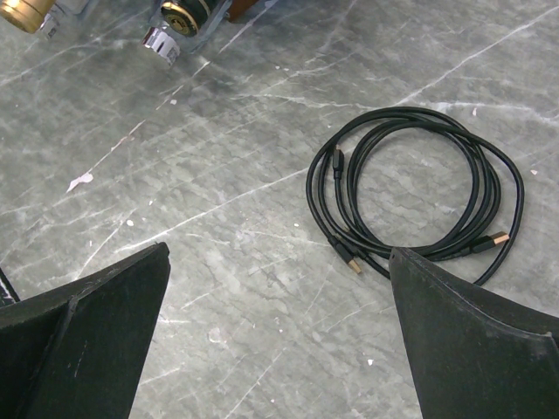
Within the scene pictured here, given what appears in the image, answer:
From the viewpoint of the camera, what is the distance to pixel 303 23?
42.5 cm

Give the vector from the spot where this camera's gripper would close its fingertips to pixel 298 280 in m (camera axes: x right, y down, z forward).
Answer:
(0.018, 0.046, 0.192)

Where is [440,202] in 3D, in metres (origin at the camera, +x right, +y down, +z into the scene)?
(0.146, -0.007, 0.338)

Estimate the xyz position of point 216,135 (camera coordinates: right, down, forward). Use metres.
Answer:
(-0.067, -0.078, 0.403)

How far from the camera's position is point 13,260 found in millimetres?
406

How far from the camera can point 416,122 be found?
352 millimetres

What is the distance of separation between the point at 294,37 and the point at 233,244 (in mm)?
242

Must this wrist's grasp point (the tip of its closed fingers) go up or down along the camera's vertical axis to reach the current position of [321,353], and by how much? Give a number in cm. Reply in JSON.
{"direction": "down", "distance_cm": 10.4}

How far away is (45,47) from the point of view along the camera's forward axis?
492 mm

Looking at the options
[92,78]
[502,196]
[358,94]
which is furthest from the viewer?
[92,78]

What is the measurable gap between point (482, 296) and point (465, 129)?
0.295 m

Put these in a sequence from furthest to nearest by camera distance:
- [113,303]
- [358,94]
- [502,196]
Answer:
1. [358,94]
2. [502,196]
3. [113,303]

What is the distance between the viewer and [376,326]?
0.318 metres

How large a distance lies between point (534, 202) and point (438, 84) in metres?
0.144

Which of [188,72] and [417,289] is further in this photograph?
[188,72]

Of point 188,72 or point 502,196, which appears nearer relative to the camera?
point 502,196

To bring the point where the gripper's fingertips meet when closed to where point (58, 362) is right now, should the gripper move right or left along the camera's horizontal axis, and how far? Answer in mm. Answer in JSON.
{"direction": "left", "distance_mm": 46}

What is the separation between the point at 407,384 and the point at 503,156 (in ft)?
0.683

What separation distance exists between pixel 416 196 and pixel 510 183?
0.082 m

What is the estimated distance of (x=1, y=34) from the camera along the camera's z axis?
0.514 meters

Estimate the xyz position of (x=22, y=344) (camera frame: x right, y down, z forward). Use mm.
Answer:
(-48, 25, 71)

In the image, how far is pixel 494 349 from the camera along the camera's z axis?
0.230 ft

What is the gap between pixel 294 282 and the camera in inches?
13.46

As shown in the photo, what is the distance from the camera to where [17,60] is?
49.5 centimetres

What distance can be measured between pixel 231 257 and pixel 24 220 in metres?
0.242

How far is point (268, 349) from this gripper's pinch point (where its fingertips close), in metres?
0.208

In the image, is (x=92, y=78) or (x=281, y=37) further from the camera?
(x=92, y=78)
